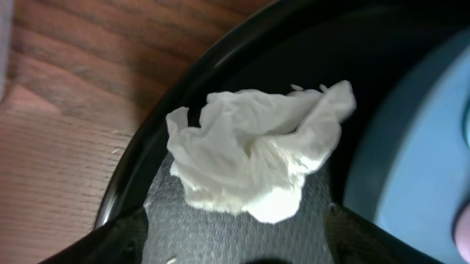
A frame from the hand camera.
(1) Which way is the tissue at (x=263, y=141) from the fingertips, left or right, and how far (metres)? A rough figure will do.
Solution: 0.01 metres to the right or so.
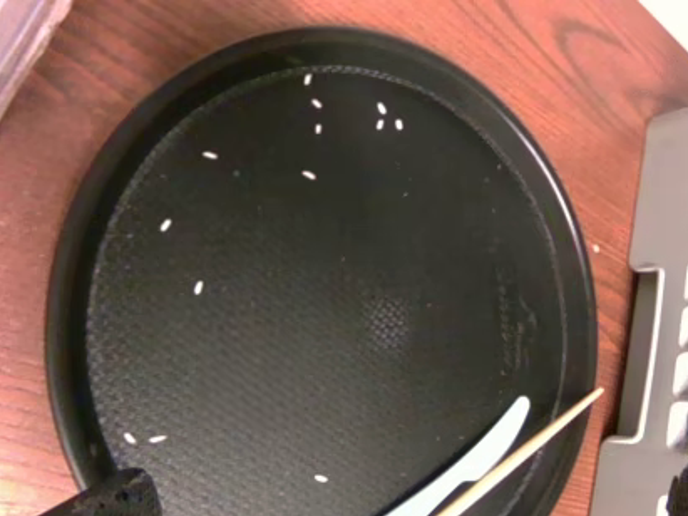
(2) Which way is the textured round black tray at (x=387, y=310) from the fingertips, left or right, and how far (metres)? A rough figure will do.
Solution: 0.02 metres to the left or so.
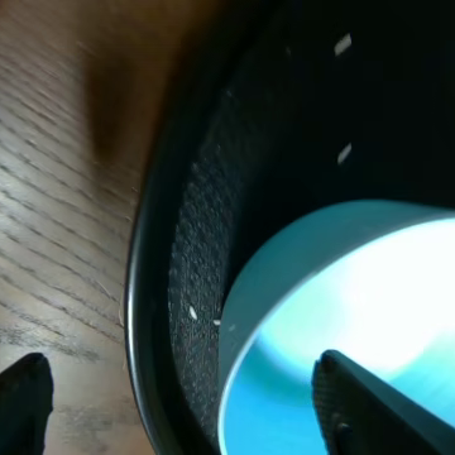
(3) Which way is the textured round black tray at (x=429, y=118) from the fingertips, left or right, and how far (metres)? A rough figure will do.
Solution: 0.09 metres to the right or so.
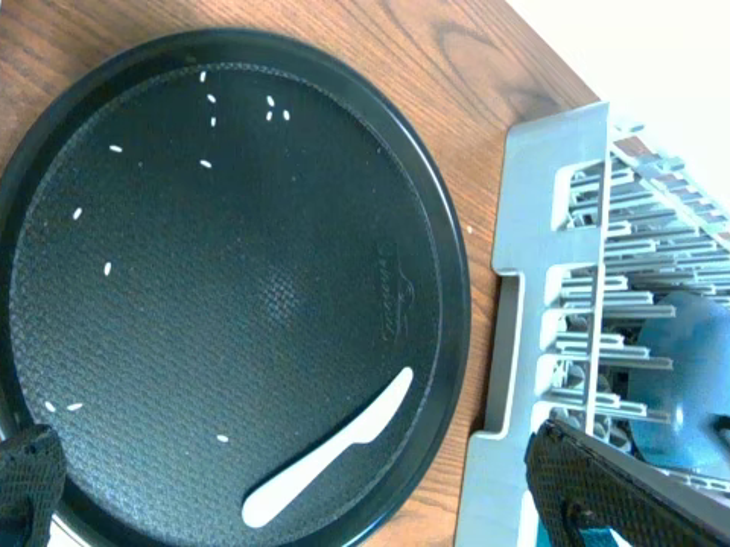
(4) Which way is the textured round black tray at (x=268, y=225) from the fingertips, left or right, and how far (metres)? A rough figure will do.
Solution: 0.02 metres to the left or so.
